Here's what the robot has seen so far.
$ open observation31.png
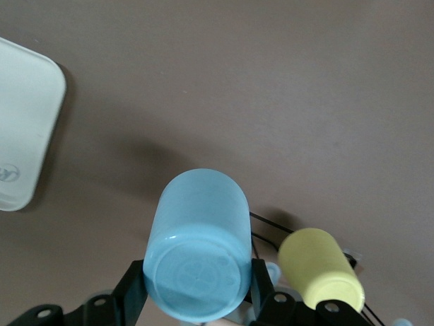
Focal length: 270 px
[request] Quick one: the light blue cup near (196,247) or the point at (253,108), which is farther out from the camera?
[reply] The point at (253,108).
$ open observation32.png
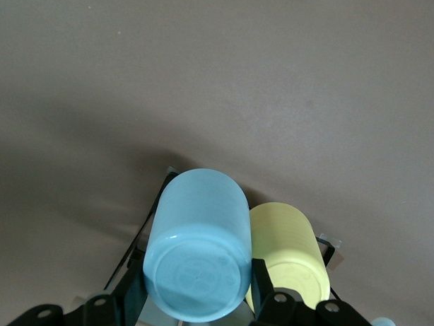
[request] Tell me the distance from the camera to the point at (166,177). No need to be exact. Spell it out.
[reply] Thirty-three centimetres.
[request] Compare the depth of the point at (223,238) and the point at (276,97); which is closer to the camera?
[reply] The point at (223,238).
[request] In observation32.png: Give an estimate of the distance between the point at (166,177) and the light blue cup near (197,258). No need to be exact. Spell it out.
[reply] Nineteen centimetres.
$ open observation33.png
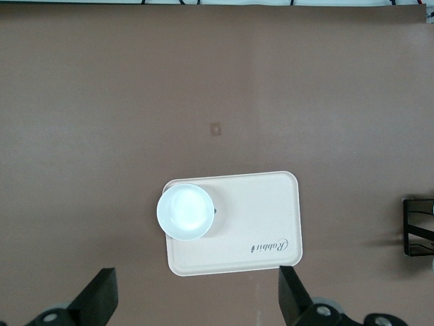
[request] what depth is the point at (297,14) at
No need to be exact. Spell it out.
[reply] Sixty-three centimetres.
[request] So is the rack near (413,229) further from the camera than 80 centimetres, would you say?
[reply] Nope.
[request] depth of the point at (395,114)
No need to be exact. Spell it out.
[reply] Sixty-three centimetres.
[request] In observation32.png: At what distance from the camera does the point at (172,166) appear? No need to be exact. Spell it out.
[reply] Thirty-three centimetres.
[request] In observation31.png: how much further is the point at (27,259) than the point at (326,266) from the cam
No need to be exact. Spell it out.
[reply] Thirteen centimetres.
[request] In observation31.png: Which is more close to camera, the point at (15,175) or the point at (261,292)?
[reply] The point at (261,292).
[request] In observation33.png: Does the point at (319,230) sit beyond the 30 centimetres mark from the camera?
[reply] Yep.
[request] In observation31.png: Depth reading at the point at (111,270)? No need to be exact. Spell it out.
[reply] Forty-one centimetres.
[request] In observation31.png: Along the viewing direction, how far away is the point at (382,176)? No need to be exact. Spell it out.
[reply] Forty centimetres.
